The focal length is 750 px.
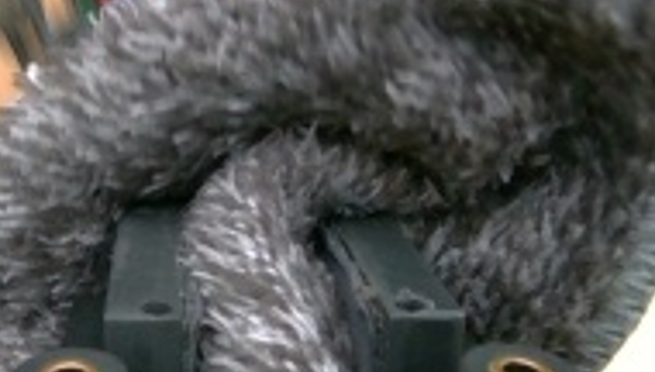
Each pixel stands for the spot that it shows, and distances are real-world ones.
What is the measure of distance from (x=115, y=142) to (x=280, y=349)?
29 mm

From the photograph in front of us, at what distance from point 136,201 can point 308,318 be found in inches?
0.98

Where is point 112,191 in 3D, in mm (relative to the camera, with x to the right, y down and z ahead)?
(-25, 1, 85)

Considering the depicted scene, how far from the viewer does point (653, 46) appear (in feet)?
0.27

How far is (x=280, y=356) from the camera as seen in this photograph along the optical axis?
0.250ft

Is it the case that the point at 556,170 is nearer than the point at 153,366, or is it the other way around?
the point at 153,366

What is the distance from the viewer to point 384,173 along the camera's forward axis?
0.301ft

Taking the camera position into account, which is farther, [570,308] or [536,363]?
[570,308]

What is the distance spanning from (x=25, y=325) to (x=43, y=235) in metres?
0.01

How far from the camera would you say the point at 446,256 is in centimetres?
9.7

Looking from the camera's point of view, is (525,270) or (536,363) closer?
(536,363)

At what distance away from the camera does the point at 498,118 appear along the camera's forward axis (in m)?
0.09

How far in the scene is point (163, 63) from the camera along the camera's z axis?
8.0 cm

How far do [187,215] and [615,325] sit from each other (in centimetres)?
5.5

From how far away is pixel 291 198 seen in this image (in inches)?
3.45

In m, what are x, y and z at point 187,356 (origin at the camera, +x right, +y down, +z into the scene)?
(-0.014, 0.017, 0.072)

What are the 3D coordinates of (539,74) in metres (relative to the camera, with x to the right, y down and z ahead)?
(0.023, -0.012, 0.088)

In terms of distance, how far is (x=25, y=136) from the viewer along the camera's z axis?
0.08 meters

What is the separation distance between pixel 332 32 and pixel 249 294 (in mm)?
29

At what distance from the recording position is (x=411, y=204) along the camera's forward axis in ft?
0.31

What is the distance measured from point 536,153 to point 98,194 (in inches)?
2.01
